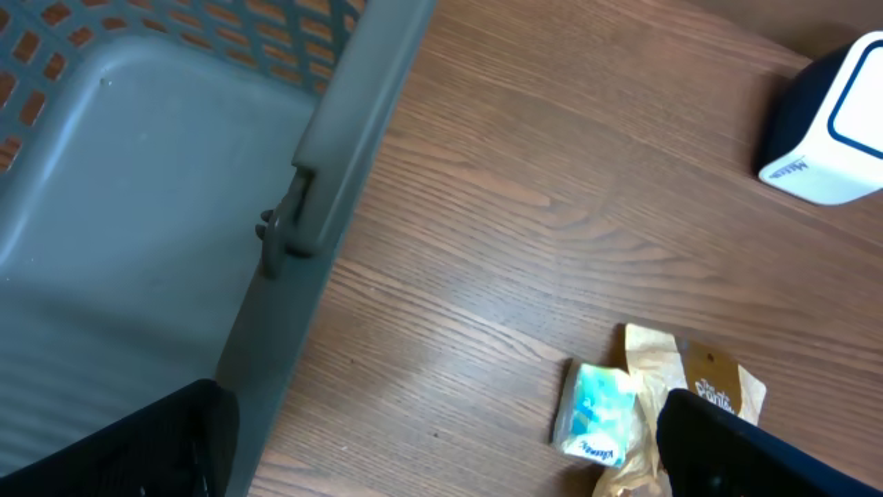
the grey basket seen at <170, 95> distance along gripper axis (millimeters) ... 295
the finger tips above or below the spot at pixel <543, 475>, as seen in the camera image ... above
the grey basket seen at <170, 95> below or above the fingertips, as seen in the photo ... above
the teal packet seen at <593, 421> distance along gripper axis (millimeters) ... 185
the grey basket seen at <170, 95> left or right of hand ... left
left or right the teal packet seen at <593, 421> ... right
